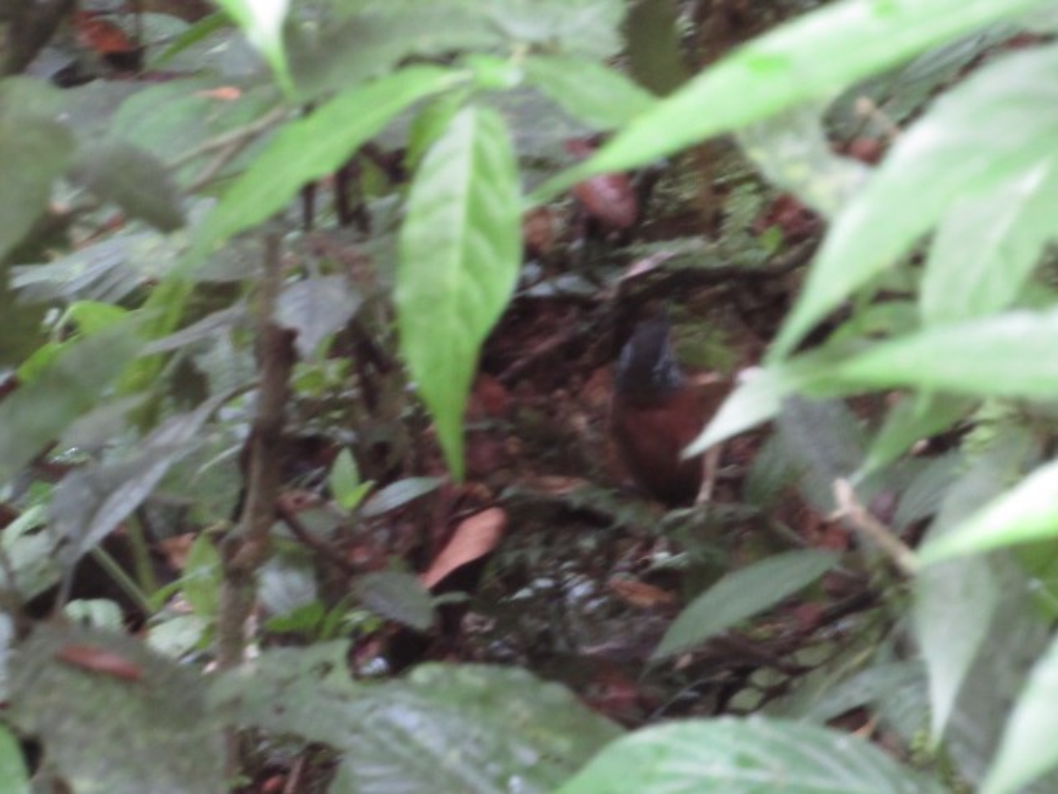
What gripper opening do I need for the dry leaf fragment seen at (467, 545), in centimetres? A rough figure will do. Around 2 cm
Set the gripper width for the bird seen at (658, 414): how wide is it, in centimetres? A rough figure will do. Around 7 cm
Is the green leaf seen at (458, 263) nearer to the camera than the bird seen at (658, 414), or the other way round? The green leaf
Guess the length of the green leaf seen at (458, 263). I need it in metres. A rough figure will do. Around 0.11 m
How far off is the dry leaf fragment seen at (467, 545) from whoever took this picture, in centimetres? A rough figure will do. Around 97 cm
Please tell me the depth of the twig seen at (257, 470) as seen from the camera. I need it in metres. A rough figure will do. Around 0.79 m
